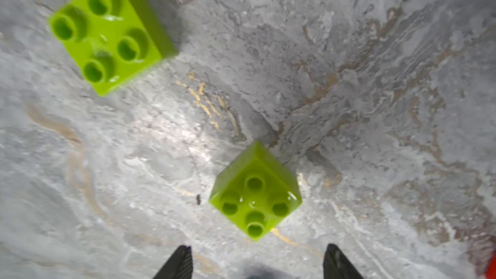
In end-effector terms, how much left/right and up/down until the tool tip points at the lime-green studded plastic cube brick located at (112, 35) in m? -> 0.055 m to the left and 0.077 m up
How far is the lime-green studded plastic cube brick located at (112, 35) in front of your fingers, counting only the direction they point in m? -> 0.029 m
